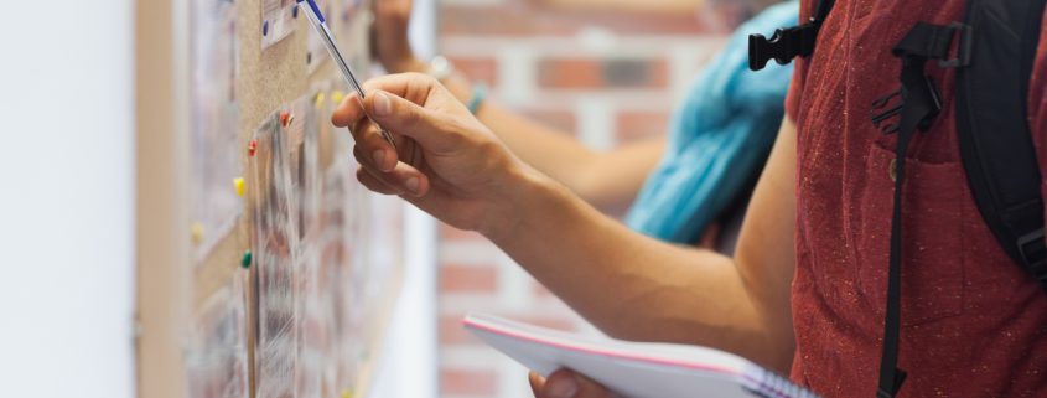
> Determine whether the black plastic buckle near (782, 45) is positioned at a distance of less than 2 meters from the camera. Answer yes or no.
Yes
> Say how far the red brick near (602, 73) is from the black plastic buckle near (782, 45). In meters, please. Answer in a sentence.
distance from the red brick near (602, 73) to the black plastic buckle near (782, 45) is roughly 1.7 meters
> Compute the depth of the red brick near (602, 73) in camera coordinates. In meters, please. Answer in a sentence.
Along the camera's viewing axis, the red brick near (602, 73) is 3.3 meters out.
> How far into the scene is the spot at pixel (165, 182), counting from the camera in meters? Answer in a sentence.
The scene depth at the spot at pixel (165, 182) is 1.3 meters.
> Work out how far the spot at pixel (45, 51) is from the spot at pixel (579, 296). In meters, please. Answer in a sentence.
A straight line from the spot at pixel (45, 51) to the spot at pixel (579, 296) would be 0.7 meters long.
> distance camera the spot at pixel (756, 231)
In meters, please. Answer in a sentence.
From where the picture was taken, the spot at pixel (756, 231) is about 1.9 meters away.
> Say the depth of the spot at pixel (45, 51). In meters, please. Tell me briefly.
The spot at pixel (45, 51) sits 1.3 meters from the camera.
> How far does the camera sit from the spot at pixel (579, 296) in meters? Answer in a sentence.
The distance between the lens and the spot at pixel (579, 296) is 1.8 meters.
